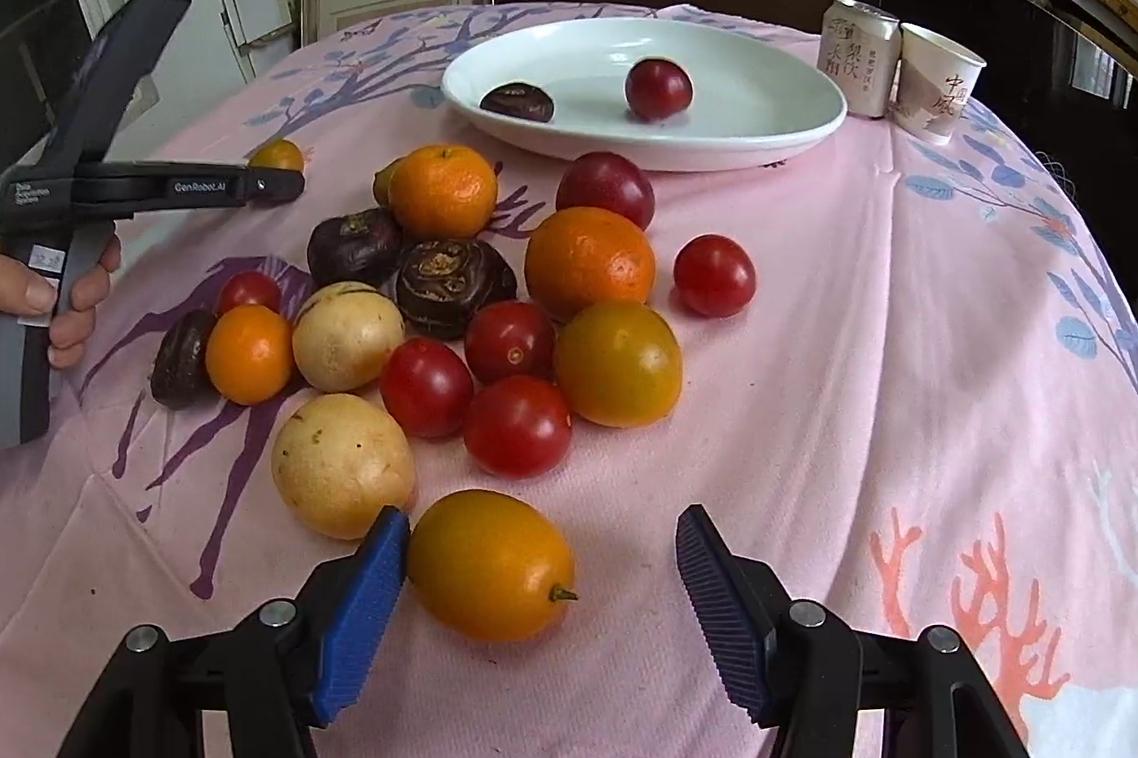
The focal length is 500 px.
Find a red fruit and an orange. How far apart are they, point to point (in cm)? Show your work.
Red fruit: pixel (603, 178), depth ≈ 17.9 cm
Orange: pixel (584, 255), depth ≈ 15.5 cm
Offset across the image ≈ 3.9 cm
Depth offset = 17.9 - 15.5 = 2.4 cm
Straight-line distance = sqrt(offset across the image^2 + depth offset^2) = sqrt(3.9^2 + 2.4^2) = 4.6 cm
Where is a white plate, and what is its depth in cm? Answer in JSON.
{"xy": [762, 108], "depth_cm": 27.6}
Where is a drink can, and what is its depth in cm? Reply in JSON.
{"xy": [861, 38], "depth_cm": 24.0}
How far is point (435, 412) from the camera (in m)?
0.142
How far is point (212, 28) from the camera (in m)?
0.878
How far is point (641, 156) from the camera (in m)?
0.204
